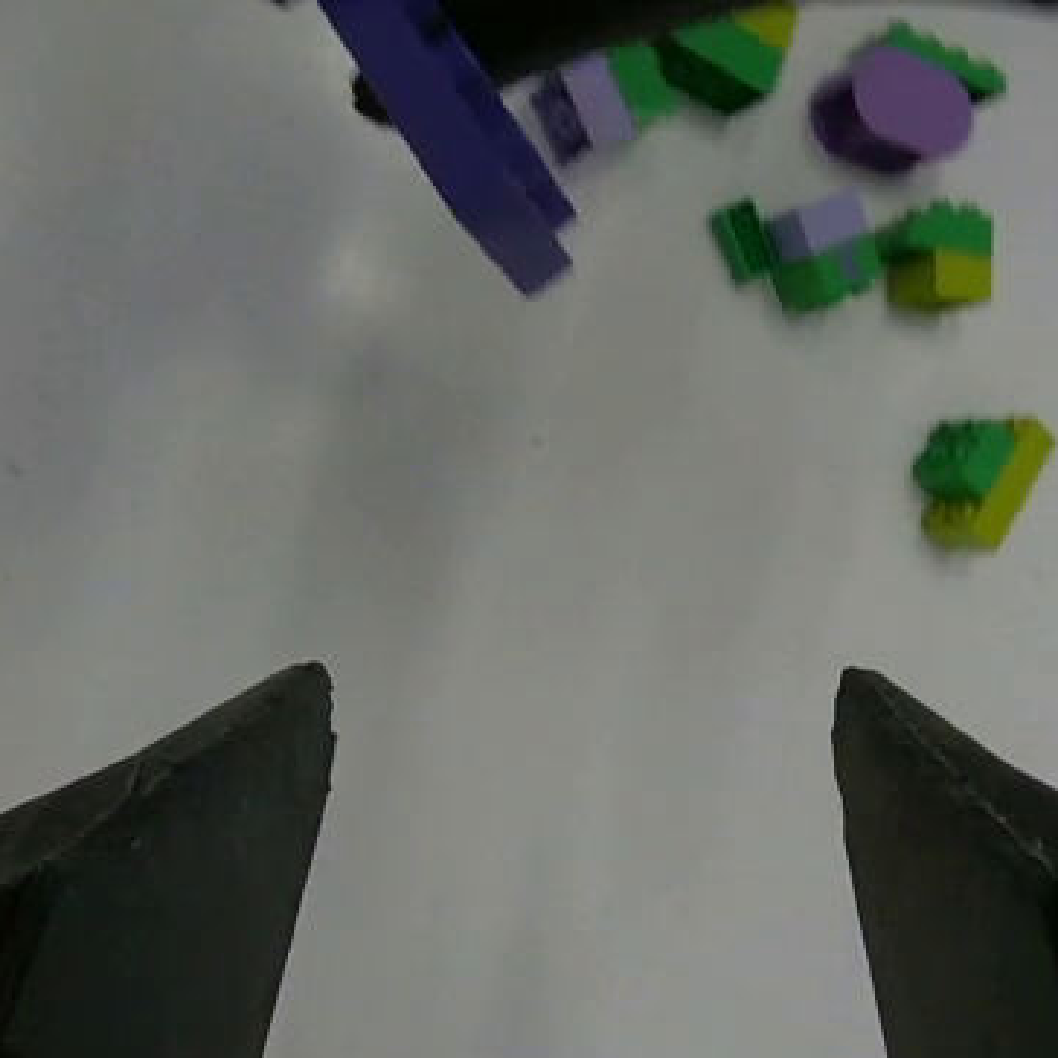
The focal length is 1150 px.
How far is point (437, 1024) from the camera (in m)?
0.428
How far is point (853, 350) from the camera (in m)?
0.501
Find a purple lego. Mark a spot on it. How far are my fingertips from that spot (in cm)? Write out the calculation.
Where the fingertips would meet: pixel (577, 694), depth ≈ 14.9 cm
Purple lego: pixel (890, 114), depth ≈ 46.7 cm
Forward = object depth - fingertip depth = 46.7 - 14.9 = 31.8 cm
Right of the fingertips ≈ 11.7 cm
Down from the fingertips ≈ -19.8 cm
Straight-line distance = √(forward² + right² + down²) = √(31.8² + 11.7² + (-19.8)²) = 39.2 cm
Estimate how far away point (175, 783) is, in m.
0.102
